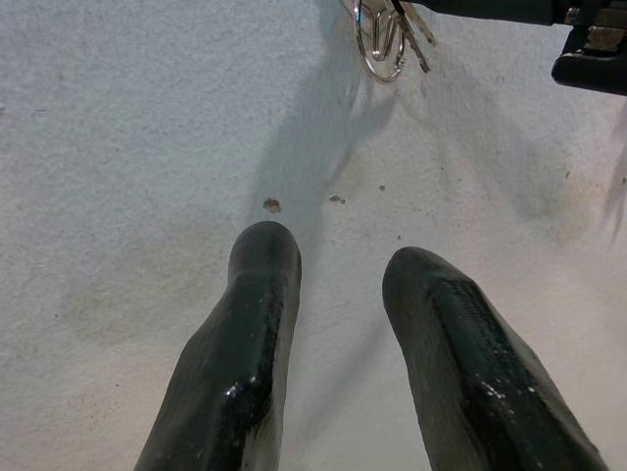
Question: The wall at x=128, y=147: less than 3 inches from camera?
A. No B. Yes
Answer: A

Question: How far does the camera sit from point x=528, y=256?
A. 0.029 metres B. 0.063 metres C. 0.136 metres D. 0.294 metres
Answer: D

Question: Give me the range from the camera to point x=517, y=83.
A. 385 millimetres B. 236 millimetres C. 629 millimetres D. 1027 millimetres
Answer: B

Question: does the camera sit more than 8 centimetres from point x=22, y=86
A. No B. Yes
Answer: B

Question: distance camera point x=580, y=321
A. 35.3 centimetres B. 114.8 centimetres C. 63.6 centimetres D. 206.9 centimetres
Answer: A

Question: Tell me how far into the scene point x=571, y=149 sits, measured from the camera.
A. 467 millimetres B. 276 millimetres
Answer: B

